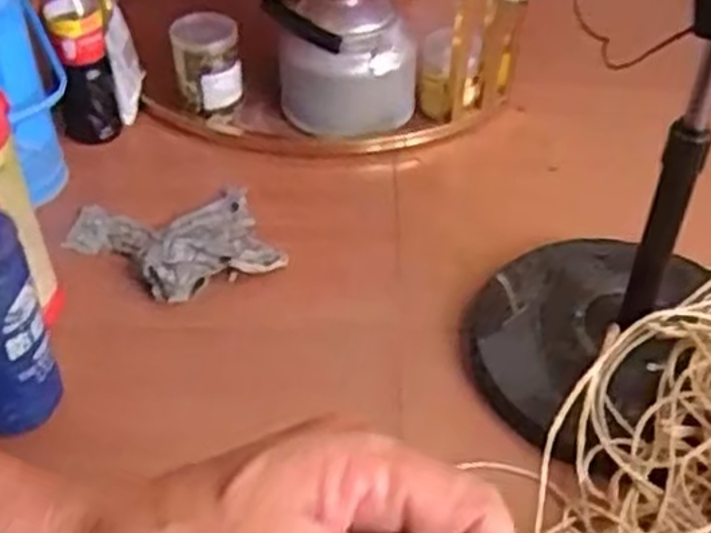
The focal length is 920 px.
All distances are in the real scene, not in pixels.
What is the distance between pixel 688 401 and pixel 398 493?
2.410ft

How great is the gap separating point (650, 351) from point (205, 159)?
0.65 metres

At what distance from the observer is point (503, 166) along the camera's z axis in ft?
4.51

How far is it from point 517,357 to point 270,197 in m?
0.40

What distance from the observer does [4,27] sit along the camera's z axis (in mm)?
1096

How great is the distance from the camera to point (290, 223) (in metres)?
1.23

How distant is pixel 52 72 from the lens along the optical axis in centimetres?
114.4

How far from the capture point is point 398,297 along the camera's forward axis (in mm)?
1193

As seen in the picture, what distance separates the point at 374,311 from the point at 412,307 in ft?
0.17

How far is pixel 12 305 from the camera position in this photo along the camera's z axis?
2.915 feet

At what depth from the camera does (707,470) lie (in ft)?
2.96

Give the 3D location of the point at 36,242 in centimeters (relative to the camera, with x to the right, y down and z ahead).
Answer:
(-35.4, -2.7, 103.9)

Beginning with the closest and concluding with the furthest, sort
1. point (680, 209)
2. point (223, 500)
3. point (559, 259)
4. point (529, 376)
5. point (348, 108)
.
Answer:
point (223, 500), point (680, 209), point (529, 376), point (559, 259), point (348, 108)

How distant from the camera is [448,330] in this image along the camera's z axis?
1.14m

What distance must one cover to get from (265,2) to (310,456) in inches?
41.57

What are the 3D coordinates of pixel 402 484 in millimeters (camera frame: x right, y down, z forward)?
(14, 66, 281)

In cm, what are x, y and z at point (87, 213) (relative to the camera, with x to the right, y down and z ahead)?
(-35.4, -7.1, 123.3)

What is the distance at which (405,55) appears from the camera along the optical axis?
4.235ft

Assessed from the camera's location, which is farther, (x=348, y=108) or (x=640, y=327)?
(x=348, y=108)

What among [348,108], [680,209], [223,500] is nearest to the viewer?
[223,500]

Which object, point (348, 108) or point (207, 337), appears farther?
point (348, 108)
